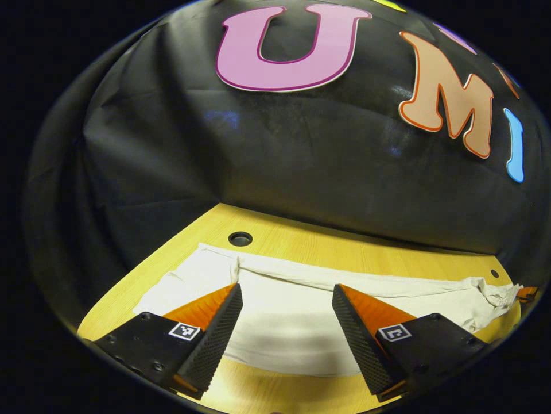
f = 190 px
**Question:** What is the depth value of the spot at 415,140? Round it.
**Answer:** ~19cm.

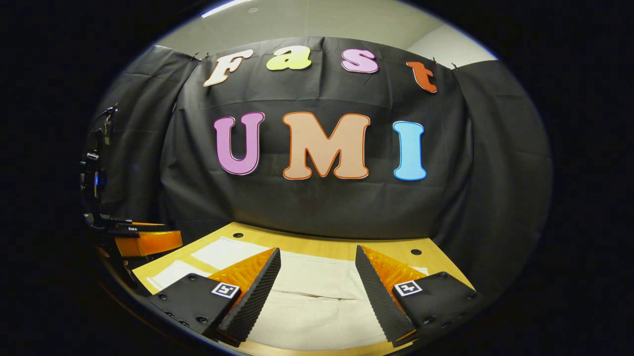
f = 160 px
**Question:** What is the depth value of the spot at 228,214? Round it.
**Answer:** ~72cm.

